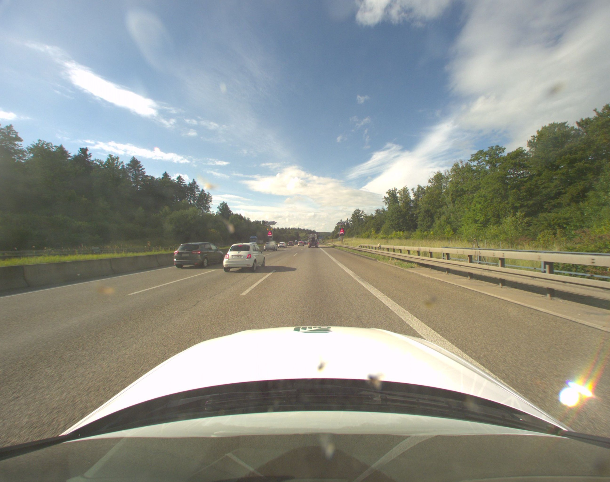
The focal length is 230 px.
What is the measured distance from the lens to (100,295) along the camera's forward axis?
23.1ft

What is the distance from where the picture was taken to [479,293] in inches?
252

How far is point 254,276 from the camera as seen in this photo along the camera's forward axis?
10656mm

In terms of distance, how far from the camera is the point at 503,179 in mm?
43384

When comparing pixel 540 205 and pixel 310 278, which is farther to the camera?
pixel 540 205

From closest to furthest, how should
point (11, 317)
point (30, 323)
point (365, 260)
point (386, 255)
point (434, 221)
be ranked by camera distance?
1. point (30, 323)
2. point (11, 317)
3. point (386, 255)
4. point (365, 260)
5. point (434, 221)

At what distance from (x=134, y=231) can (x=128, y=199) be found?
32392 mm

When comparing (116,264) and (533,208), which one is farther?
(533,208)

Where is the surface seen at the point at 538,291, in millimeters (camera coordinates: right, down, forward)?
(6025, 1353, 5989)

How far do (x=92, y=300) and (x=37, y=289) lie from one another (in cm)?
440

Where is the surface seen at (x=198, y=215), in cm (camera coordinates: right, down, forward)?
(-3197, -675, 6583)

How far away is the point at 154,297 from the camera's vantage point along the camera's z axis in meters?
6.73

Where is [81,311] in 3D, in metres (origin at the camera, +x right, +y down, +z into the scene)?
(-5.39, 1.68, 5.41)

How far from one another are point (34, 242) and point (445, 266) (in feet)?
181

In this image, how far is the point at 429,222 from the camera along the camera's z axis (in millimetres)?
75142

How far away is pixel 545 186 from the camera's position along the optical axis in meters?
43.8

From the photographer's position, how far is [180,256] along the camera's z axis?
12.6 metres

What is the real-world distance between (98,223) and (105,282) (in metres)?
61.0

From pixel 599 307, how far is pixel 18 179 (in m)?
100

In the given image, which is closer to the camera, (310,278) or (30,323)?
(30,323)

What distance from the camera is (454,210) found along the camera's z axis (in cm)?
6469

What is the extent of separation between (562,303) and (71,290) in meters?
14.3

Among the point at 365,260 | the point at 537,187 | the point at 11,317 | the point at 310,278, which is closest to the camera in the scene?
the point at 11,317
